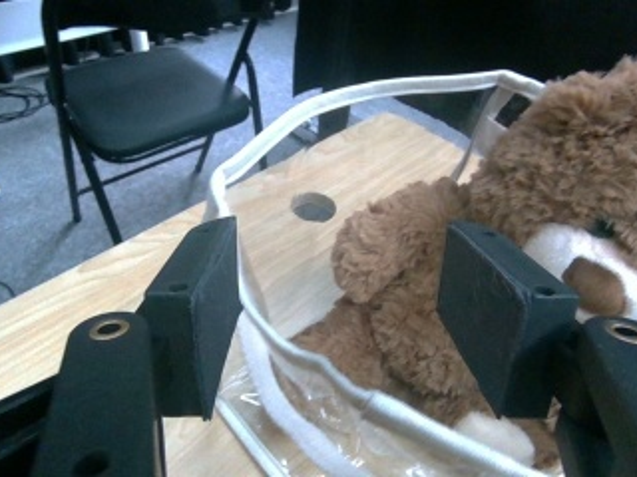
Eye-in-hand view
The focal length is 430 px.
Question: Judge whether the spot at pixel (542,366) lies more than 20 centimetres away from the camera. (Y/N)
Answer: N

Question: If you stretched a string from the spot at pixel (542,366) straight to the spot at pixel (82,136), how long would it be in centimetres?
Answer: 92.1 centimetres

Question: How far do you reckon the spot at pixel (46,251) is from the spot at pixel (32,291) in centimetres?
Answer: 92.7 centimetres

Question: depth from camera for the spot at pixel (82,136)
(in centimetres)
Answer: 81.9 centimetres

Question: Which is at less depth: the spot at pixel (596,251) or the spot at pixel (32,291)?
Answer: the spot at pixel (596,251)

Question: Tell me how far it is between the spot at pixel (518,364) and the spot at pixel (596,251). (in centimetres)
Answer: 15.7 centimetres

